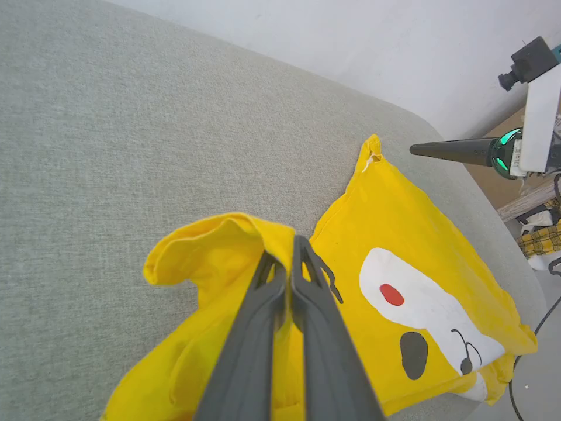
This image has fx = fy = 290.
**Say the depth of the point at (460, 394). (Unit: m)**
Estimated at 0.242m.

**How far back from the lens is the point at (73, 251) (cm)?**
The camera is 15.6cm from the point at (73, 251).

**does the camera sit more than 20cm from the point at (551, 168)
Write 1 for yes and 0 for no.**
1

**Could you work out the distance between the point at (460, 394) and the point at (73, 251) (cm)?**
roughly 31.0cm

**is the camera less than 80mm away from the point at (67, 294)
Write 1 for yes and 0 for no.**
0

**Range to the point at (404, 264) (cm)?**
It's roughly 27.3cm from the lens.

